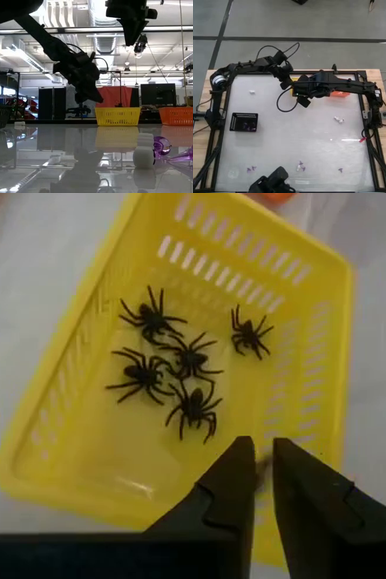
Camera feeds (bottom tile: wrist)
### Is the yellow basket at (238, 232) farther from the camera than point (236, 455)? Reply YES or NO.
YES

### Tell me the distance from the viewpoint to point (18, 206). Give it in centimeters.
Its depth is about 19.6 cm.

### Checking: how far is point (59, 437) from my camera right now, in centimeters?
Approximately 15.6 cm.

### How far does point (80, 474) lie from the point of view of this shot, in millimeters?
Its depth is about 159 mm.

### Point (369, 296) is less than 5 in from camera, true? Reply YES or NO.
NO

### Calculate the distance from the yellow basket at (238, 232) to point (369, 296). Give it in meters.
Best guess: 0.143 m.

